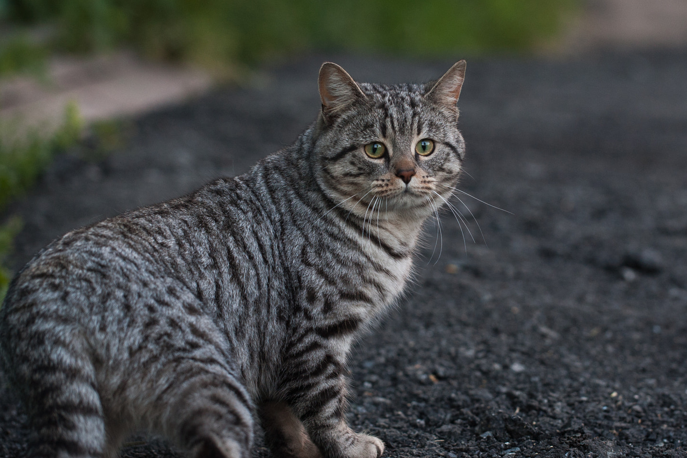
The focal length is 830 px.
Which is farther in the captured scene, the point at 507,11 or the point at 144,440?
the point at 507,11

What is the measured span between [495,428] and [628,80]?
8.70 meters

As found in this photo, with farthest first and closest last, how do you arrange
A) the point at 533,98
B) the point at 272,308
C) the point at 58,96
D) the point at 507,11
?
the point at 507,11 > the point at 533,98 > the point at 58,96 > the point at 272,308

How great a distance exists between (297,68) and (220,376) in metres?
7.82

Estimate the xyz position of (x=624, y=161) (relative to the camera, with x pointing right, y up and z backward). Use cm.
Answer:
(250, 60, -729)

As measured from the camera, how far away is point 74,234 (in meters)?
2.77

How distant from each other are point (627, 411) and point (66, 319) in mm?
2182

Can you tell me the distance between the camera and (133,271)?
262cm

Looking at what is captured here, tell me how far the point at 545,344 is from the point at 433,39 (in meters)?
9.10

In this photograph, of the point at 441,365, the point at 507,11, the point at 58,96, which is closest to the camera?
the point at 441,365

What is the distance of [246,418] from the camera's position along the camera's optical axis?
98.3 inches

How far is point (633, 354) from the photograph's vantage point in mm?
3862

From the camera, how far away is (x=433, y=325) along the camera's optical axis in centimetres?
409

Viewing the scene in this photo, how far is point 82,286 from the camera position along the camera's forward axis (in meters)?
2.50

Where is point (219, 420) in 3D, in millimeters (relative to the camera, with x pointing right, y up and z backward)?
(-365, -564, -2418)

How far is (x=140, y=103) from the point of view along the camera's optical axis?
7647 millimetres

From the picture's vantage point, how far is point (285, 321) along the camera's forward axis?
2985 millimetres

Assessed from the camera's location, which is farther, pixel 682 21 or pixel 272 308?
pixel 682 21

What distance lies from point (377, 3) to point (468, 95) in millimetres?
3656

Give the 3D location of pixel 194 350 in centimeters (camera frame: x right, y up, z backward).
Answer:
(-46, -37, -255)

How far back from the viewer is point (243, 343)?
2886 millimetres

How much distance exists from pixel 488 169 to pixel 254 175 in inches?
147
